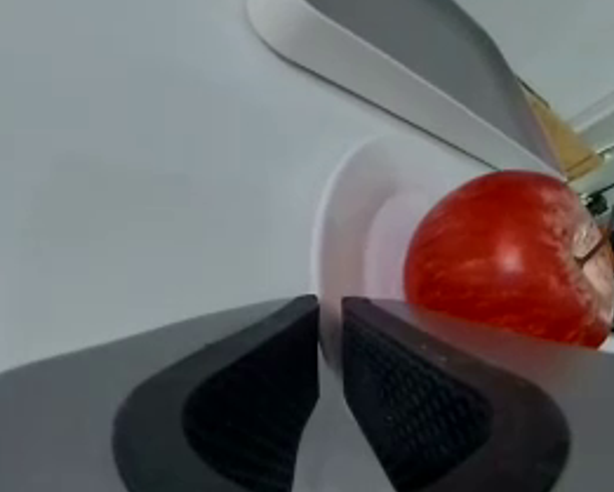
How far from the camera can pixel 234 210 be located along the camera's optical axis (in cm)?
13.0

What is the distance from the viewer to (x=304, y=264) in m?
0.147

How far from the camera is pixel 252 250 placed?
0.130m

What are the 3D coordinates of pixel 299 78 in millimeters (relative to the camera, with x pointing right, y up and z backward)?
(-4, 89, -175)

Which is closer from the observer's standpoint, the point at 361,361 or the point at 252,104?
the point at 361,361

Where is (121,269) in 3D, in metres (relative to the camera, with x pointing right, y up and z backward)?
(-0.054, -0.009, -0.101)

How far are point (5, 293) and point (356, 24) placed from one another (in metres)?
0.253

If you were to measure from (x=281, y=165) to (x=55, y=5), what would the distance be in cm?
11.5

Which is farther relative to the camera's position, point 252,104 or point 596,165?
point 596,165

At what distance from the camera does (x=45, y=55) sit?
9.6 centimetres

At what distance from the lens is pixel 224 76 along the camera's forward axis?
0.143 m

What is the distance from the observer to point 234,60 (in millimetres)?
150

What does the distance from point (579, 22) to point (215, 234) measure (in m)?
1.016

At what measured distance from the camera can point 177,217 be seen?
116 mm

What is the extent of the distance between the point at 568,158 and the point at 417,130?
167.5 cm

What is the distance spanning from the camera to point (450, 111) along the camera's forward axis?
213mm

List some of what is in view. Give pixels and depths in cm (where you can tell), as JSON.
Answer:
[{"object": "apple", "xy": [506, 255]}, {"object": "plate", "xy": [358, 217], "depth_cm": 15.2}]

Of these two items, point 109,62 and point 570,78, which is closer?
point 109,62
